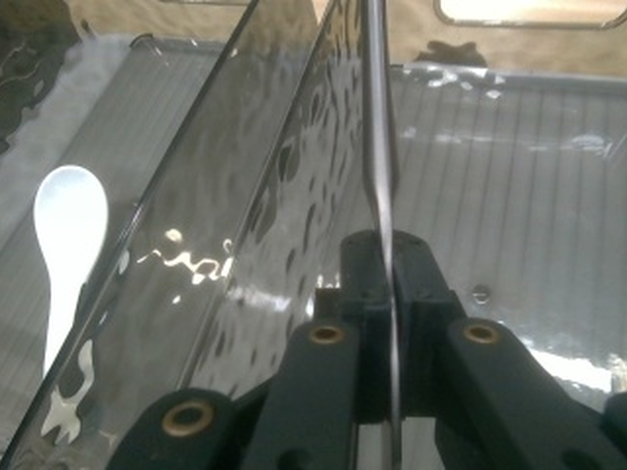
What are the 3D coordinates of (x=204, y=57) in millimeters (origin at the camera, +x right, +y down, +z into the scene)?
(-72, -118, 287)

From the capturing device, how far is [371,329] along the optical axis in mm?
74

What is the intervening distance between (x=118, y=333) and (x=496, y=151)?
0.605ft

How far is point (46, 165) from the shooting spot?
273 millimetres

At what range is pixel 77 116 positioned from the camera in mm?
285

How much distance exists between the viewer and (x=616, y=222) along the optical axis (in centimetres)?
17.9

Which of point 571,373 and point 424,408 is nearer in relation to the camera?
point 424,408

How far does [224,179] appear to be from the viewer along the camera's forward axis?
18.8 centimetres

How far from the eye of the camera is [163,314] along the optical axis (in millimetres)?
169

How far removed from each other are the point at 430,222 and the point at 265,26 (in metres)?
0.12

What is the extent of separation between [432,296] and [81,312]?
11.1 cm

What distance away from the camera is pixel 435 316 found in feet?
0.24

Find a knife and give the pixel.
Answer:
(381, 147)

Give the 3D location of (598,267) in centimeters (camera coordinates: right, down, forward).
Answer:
(12.2, 1.4, 17.3)

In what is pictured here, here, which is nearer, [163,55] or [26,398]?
[26,398]

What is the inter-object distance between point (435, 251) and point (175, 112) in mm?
183

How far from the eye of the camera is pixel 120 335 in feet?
0.49

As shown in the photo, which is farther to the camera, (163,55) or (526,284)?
(163,55)
